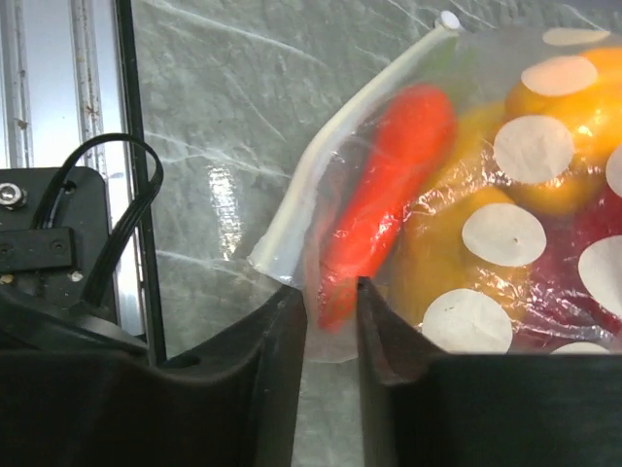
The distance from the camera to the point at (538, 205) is 6.0 in.
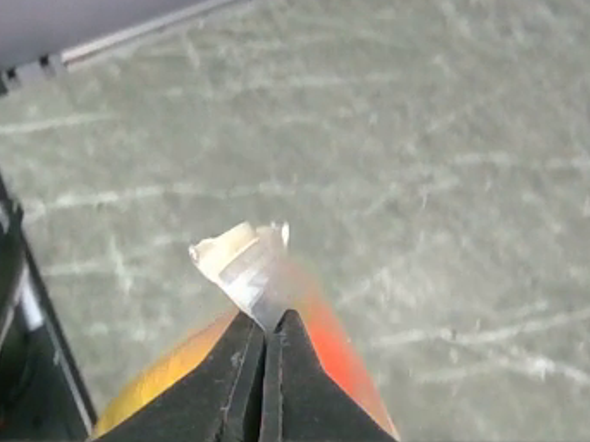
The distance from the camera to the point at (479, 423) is 18.0 in.
